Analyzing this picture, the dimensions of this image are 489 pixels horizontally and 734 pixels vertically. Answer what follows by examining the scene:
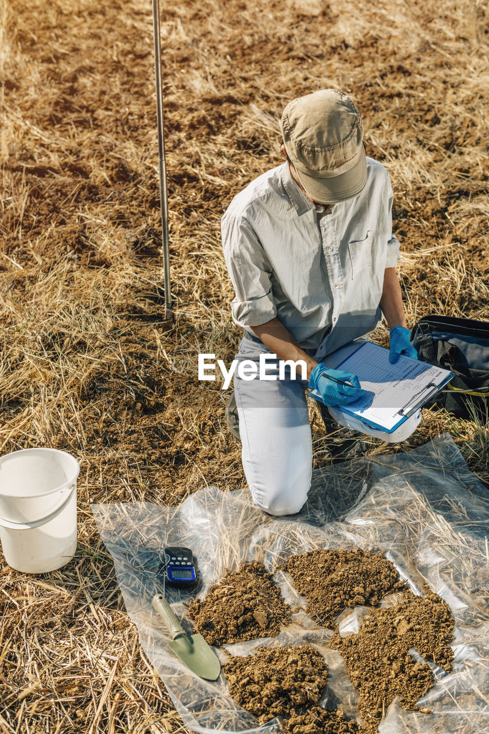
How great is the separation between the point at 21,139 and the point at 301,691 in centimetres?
397

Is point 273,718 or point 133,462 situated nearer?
point 273,718

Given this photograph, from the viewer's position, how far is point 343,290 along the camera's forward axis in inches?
97.0

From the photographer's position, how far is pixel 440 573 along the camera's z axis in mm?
2123

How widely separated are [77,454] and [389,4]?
5.06m

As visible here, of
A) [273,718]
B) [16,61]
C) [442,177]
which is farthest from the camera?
[16,61]

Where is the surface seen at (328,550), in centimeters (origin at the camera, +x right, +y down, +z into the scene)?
(30, 66, 221)

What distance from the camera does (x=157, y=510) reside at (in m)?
2.43

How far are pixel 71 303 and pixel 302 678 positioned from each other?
230 centimetres

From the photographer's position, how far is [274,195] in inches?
90.7

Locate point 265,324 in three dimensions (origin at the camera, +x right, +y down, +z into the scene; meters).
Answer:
(0.08, -0.17, 2.46)

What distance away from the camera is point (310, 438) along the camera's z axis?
2.51 m

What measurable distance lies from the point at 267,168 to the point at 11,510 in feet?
9.37

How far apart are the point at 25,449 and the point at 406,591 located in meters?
1.43

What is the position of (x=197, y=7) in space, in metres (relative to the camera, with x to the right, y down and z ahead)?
(-0.42, -3.23, 5.52)

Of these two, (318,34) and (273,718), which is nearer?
(273,718)

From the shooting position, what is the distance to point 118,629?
79.8 inches

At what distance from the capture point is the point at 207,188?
157 inches

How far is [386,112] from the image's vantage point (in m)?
4.45

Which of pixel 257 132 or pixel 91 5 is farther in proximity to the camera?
pixel 91 5

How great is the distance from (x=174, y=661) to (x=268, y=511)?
2.30ft

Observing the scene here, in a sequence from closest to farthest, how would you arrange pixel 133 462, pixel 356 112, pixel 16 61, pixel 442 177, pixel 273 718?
pixel 273 718 < pixel 356 112 < pixel 133 462 < pixel 442 177 < pixel 16 61

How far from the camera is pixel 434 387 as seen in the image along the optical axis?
2.24 m
